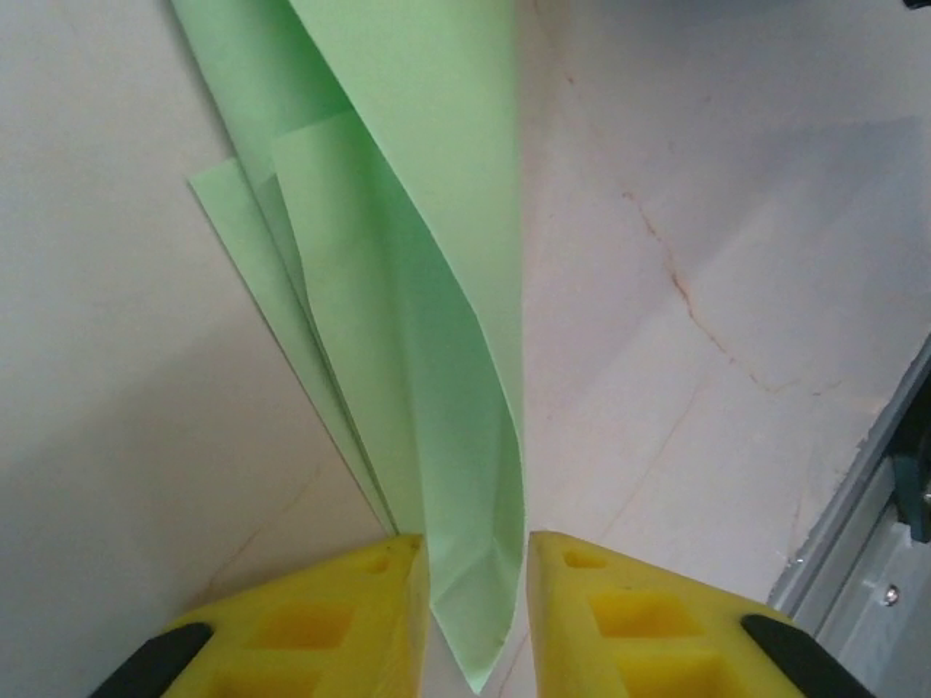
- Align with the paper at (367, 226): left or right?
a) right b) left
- b)
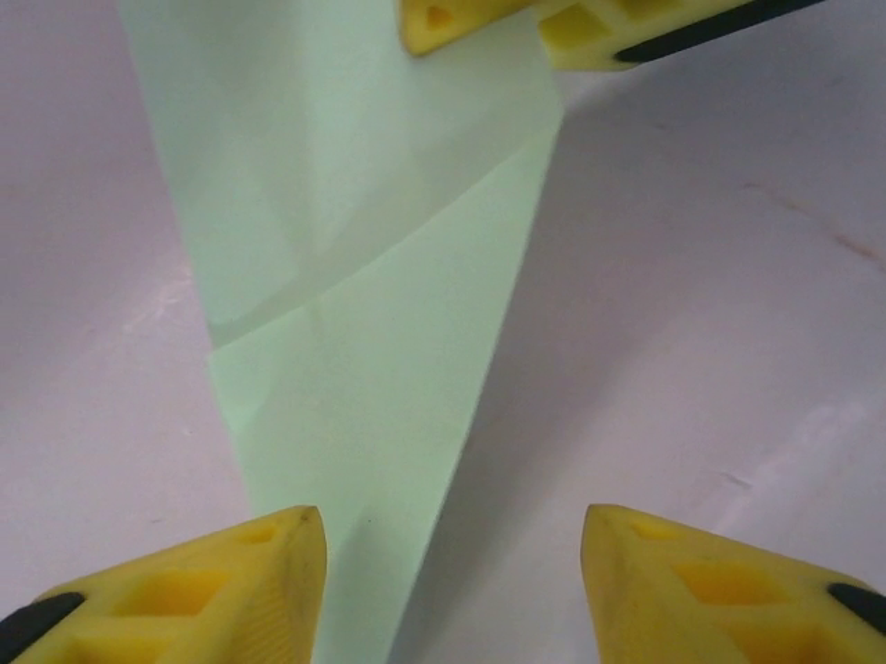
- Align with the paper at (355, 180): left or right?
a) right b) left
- b)
